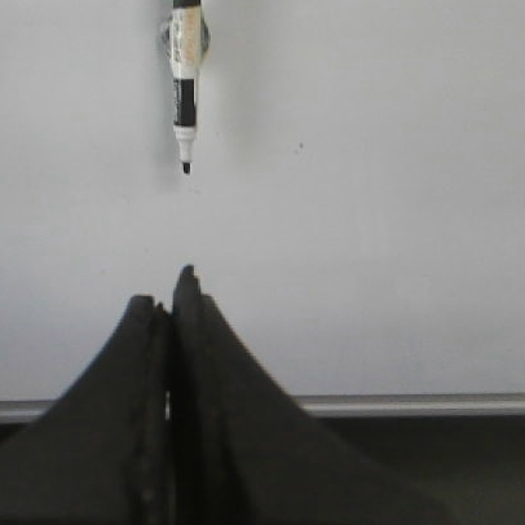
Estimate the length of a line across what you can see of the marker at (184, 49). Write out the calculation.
Actual size ≈ 1.9 cm
Endpoints: (169, 49), (202, 49)
Size in pixels = 202 − 169 = 33 px
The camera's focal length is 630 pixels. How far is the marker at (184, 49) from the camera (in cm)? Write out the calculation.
Depth = focal length × actual size ÷ size in pixels = 630 × 1.9 ÷ 33 = 36.3 cm
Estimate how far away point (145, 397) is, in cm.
8.4
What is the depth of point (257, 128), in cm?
40.3
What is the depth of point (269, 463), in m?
0.07
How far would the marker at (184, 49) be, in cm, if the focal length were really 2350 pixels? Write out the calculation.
Depth = focal length × actual size ÷ size in pixels = 2350 × 1.9 ÷ 33 = 135.3 cm
